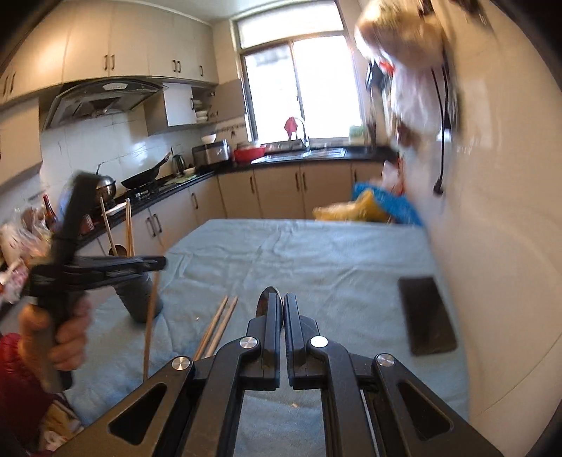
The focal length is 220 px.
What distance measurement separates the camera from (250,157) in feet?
6.019

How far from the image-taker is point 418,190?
0.807m

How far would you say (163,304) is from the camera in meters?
0.377

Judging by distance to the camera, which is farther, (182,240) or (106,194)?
(106,194)

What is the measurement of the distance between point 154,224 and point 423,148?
1.474m

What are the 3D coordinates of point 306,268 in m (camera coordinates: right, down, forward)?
(0.060, 0.052, 0.436)

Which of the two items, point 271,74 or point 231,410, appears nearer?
point 231,410

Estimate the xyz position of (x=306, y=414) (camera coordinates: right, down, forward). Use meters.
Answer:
(0.032, 0.192, 0.183)

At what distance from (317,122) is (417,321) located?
2028 millimetres

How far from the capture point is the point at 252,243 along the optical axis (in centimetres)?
56.3

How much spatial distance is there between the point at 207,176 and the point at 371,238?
1481mm

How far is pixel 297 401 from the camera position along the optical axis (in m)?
0.200

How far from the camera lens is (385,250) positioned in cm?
44.5

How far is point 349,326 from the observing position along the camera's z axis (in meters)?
0.290

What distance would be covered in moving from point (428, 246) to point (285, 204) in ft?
4.292

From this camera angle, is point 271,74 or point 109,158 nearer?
point 109,158

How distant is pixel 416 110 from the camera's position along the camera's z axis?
18.31 inches

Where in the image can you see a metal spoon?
[263, 298]
